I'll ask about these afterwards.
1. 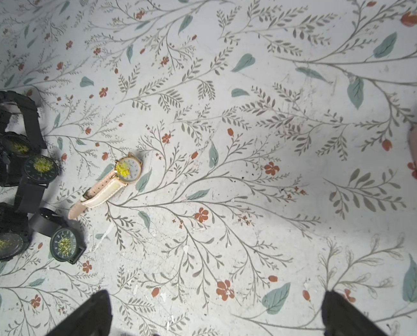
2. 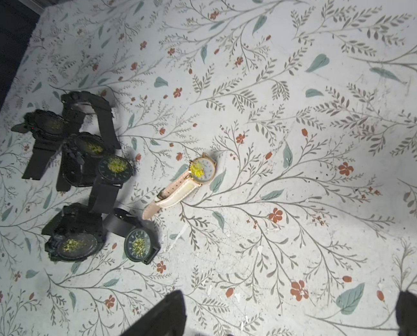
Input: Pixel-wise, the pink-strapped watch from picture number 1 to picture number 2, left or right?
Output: Right.
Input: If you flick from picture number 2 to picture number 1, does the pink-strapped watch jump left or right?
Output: Left.
